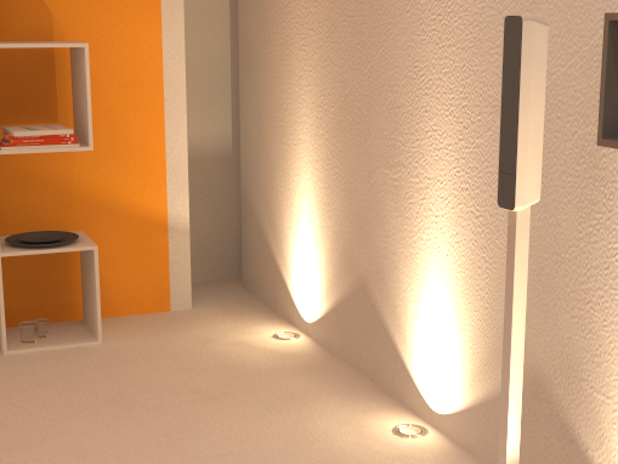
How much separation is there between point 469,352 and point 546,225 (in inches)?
23.5

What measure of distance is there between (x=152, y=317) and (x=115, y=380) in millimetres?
864

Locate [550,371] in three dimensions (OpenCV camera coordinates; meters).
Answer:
(0.65, 0.37, 2.86)

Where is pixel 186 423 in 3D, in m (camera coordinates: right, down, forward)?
(-0.41, 0.63, 3.56)

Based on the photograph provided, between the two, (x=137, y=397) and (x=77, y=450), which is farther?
(x=137, y=397)

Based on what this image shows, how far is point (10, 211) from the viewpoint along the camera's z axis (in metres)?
4.59

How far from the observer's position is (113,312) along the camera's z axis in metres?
4.83

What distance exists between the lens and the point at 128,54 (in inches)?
183

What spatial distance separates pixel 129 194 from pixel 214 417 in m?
1.47

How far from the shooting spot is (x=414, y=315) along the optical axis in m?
3.59

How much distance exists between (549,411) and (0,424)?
180 centimetres

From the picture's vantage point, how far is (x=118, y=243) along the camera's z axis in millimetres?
4785

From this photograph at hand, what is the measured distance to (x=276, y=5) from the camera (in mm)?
4622

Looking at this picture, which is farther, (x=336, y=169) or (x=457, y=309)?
(x=336, y=169)

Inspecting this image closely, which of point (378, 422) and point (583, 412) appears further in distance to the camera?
point (378, 422)

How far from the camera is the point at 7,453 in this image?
3.31 m

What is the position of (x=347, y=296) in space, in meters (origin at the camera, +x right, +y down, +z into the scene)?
(0.15, 0.25, 4.12)

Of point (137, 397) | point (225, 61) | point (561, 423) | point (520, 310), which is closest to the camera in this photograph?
point (520, 310)

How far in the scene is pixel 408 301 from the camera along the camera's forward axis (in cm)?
363

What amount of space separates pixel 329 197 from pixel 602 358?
1758 millimetres

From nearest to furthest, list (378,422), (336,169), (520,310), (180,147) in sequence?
(520,310), (378,422), (336,169), (180,147)

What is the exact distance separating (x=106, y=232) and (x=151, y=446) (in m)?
1.60

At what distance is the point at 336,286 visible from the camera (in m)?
4.21
